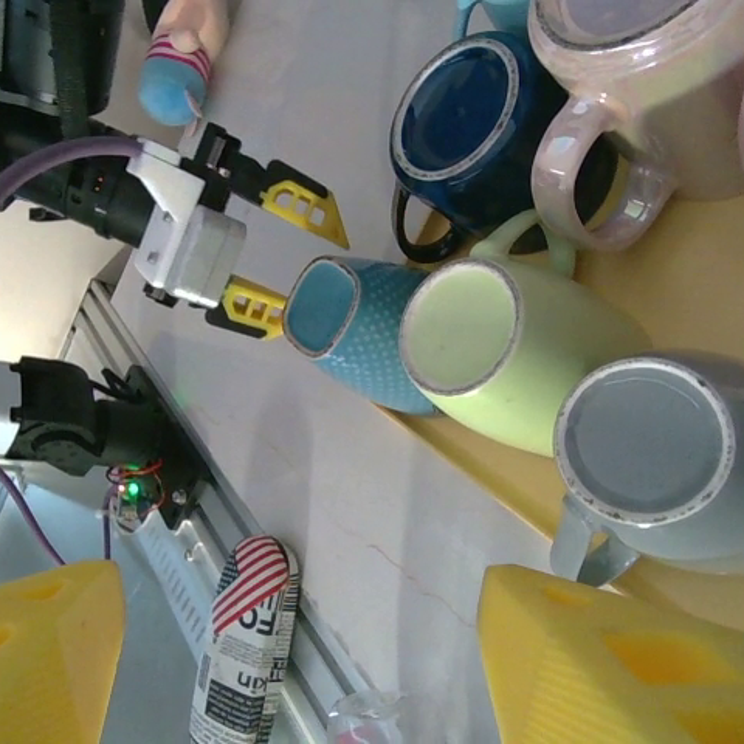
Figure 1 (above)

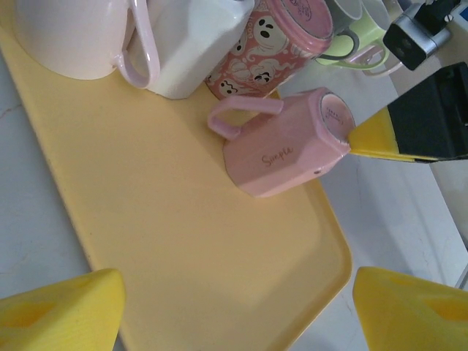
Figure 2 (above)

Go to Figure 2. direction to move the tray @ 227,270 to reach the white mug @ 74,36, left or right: left
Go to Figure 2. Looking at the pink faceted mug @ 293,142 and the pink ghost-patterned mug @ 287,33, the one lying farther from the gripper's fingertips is the pink ghost-patterned mug.
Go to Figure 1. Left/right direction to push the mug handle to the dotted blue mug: left.
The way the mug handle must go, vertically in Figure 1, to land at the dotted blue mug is down.
